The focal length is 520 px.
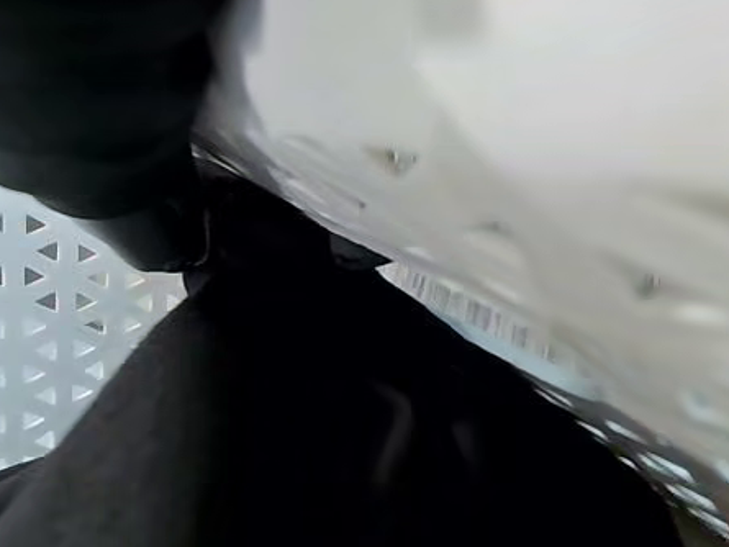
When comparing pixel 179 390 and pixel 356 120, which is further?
pixel 179 390

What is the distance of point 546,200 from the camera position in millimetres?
55

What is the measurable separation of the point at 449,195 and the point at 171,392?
1.99 inches

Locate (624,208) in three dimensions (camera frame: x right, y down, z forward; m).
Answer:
(0.026, -0.007, 0.051)

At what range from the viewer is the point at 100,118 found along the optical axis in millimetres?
69

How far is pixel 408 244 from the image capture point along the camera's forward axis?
74 millimetres

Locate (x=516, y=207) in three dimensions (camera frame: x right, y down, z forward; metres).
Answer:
(0.017, -0.008, 0.058)

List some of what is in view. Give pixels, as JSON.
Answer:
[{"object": "black garment", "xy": [297, 508]}]

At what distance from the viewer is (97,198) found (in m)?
0.08

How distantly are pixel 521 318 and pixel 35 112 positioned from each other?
0.07 metres

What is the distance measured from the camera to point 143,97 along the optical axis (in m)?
0.07

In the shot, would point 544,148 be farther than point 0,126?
No

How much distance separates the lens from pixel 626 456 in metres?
0.08

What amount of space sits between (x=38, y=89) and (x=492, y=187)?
56 mm

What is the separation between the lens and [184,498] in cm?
7.0

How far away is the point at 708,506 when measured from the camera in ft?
0.24
